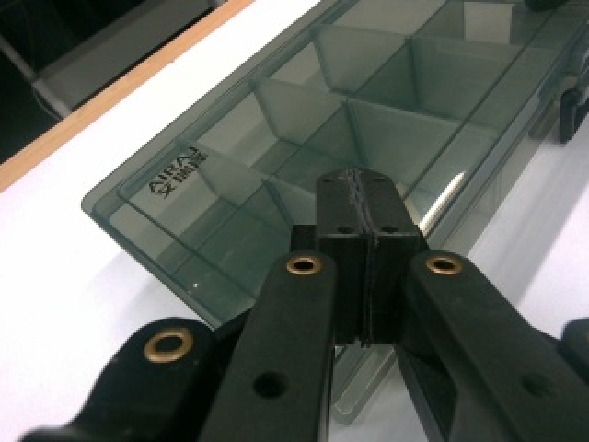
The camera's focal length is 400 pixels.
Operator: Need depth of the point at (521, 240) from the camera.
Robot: Roughly 0.144 metres.
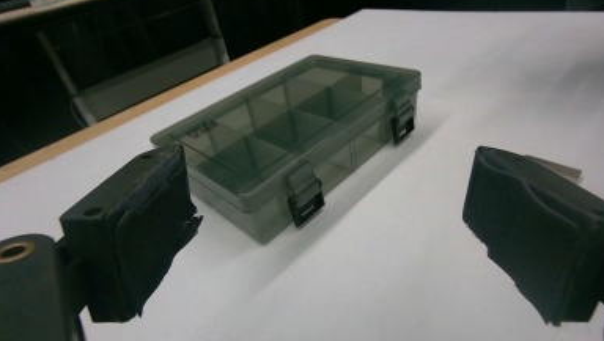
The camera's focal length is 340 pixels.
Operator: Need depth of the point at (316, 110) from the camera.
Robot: Roughly 0.315 metres.
